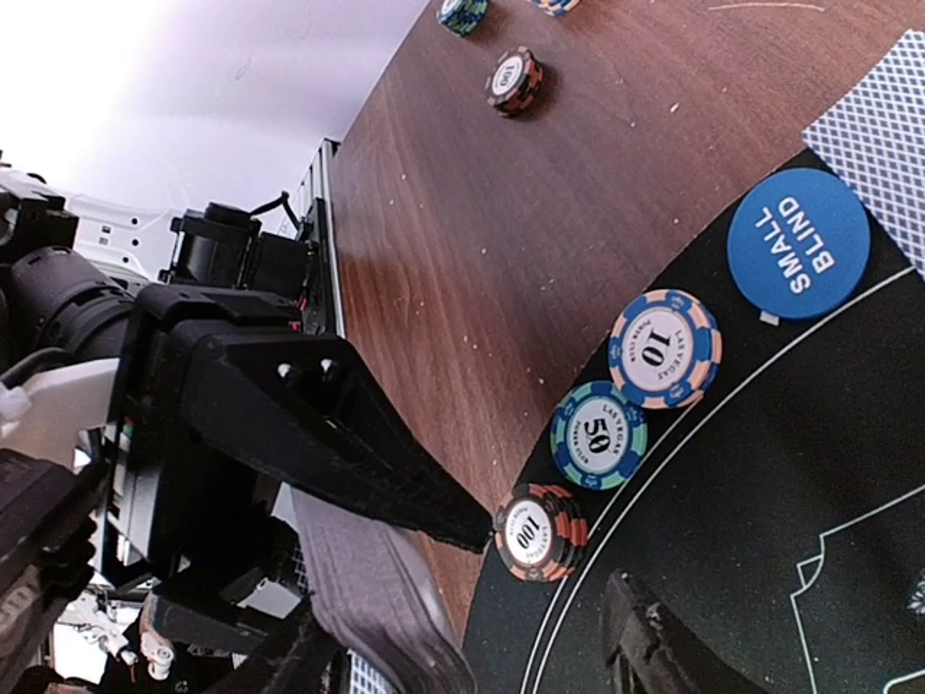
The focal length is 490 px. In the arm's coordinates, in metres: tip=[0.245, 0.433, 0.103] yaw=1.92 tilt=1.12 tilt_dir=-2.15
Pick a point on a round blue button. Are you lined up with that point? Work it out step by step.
Round blue button: at (798, 249)
Where the gripper would land if lowered straight down: (477, 605)
Offset right in the picture ≈ 0.062 m
Offset up in the picture ≈ 0.087 m
Picture right, in the arm's axes = (cos(yaw), sin(yaw)) = (cos(1.92), sin(1.92)) = (-0.342, 0.940)
Picture up, in the arm's axes = (-sin(yaw), cos(yaw)) = (-0.940, -0.342)
Move = offset right × picture right + offset up × picture up = 0.062 × (-0.342, 0.940) + 0.087 × (-0.940, -0.342) = (-0.103, 0.029) m
Target = tip + move = (0.245, 0.433) + (-0.103, 0.029) = (0.142, 0.462) m
Distance to move = √((-0.103)² + 0.029²) = 0.107 m
Lined up (within 0.02 m)? 0.107 ≥ 0.02, so no
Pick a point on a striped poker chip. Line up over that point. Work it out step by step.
Striped poker chip: at (667, 339)
Where the gripper would land if lowered straight down: (477, 605)
Offset right in the picture ≈ 0.013 m
Offset up in the picture ≈ 0.073 m
Picture right, in the arm's axes = (cos(yaw), sin(yaw)) = (cos(1.92), sin(1.92)) = (-0.342, 0.940)
Picture up, in the arm's axes = (-sin(yaw), cos(yaw)) = (-0.940, -0.342)
Move = offset right × picture right + offset up × picture up = 0.013 × (-0.342, 0.940) + 0.073 × (-0.940, -0.342) = (-0.073, -0.013) m
Target = tip + move = (0.245, 0.433) + (-0.073, -0.013) = (0.172, 0.420) m
Distance to move = √((-0.073)² + (-0.013)²) = 0.074 m
Lined up already (within 0.02 m)? 0.074 ≥ 0.02, so no
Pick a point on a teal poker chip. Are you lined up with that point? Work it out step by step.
Teal poker chip: at (599, 437)
Where the gripper would land if lowered straight down: (477, 605)
Offset right in the picture ≈ -0.023 m (measured in the arm's xy plane; from this camera angle, the point appears right of the landing spot)
Offset up in the picture ≈ 0.049 m
Picture right, in the arm's axes = (cos(yaw), sin(yaw)) = (cos(1.92), sin(1.92)) = (-0.342, 0.940)
Picture up, in the arm's axes = (-sin(yaw), cos(yaw)) = (-0.940, -0.342)
Move = offset right × picture right + offset up × picture up = -0.023 × (-0.342, 0.940) + 0.049 × (-0.940, -0.342) = (-0.038, -0.038) m
Target = tip + move = (0.245, 0.433) + (-0.038, -0.038) = (0.207, 0.395) m
Distance to move = √((-0.038)² + (-0.038)²) = 0.054 m
Lined up (within 0.02 m)? 0.054 ≥ 0.02, so no
